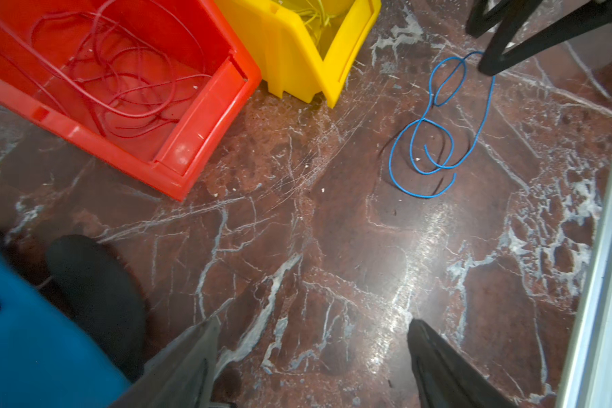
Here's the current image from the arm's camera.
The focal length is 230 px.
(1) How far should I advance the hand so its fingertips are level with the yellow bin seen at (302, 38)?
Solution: 122 mm
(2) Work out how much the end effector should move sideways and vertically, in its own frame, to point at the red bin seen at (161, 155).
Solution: left 100 mm, then up 46 mm
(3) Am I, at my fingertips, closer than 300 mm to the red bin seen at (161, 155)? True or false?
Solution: true
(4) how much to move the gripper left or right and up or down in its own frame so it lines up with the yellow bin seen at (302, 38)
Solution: left 6 mm, then up 111 mm
